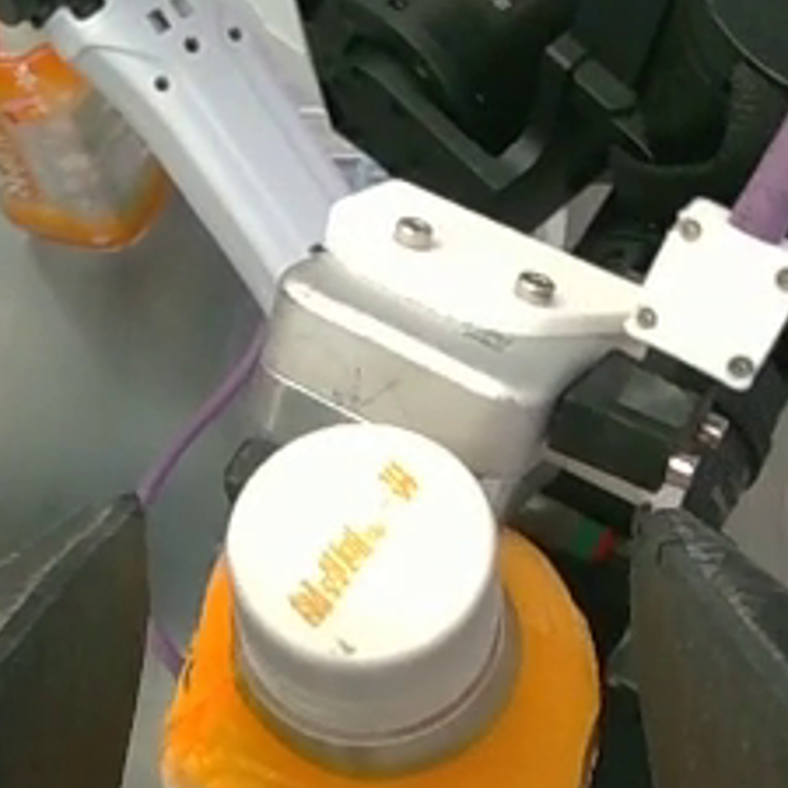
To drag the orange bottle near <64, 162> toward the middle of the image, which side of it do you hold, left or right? right
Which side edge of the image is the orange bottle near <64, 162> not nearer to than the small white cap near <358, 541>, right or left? right
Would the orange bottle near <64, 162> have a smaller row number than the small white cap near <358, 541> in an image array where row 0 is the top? yes
